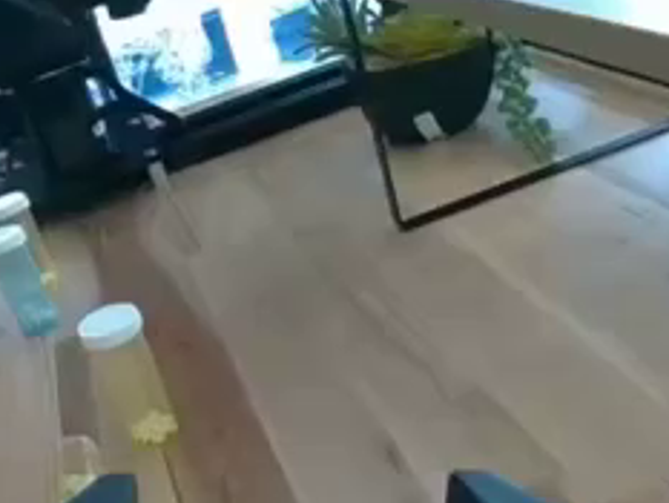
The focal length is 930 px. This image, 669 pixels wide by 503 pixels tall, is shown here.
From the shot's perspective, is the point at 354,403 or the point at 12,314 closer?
the point at 354,403

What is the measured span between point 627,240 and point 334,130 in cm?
30.6

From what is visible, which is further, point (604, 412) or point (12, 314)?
point (12, 314)

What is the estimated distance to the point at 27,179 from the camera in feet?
2.384

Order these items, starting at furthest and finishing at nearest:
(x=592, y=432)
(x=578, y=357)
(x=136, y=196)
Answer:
(x=136, y=196), (x=578, y=357), (x=592, y=432)

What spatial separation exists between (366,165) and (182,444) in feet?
0.974

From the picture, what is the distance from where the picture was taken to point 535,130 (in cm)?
59.5

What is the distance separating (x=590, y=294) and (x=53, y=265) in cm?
36.2

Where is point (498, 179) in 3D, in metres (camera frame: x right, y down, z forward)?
(0.094, -0.040, 0.567)

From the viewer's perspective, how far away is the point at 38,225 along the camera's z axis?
2.322 feet

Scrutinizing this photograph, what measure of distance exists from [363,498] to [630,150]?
0.302m

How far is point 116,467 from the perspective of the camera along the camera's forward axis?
39.1 cm

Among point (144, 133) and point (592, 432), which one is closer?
point (592, 432)

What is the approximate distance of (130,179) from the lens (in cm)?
73.2

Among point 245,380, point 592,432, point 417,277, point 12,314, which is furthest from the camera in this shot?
point 12,314

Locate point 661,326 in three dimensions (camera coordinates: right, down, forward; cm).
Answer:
(13.1, 3.1, 39.4)

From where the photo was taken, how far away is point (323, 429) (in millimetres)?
381

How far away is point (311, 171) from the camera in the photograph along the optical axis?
657 millimetres

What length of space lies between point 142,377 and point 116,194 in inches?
14.20

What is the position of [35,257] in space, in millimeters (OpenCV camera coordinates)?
(-186, 3, 565)

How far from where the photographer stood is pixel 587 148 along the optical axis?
57.4 cm

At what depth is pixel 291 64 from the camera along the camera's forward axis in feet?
2.700

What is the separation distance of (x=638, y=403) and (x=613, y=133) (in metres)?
0.269
